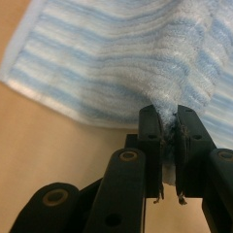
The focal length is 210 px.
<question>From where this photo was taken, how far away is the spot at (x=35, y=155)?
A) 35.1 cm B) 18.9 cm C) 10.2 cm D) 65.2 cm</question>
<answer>B</answer>
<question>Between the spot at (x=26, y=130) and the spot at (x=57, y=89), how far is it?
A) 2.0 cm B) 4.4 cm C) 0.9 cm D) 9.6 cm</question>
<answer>B</answer>
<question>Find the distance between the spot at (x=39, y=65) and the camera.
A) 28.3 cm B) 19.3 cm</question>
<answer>B</answer>
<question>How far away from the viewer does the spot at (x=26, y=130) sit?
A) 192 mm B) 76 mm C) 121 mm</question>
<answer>A</answer>
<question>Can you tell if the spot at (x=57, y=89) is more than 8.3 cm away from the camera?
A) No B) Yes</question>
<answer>B</answer>
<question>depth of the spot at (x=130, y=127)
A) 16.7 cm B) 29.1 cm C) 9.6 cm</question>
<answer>A</answer>
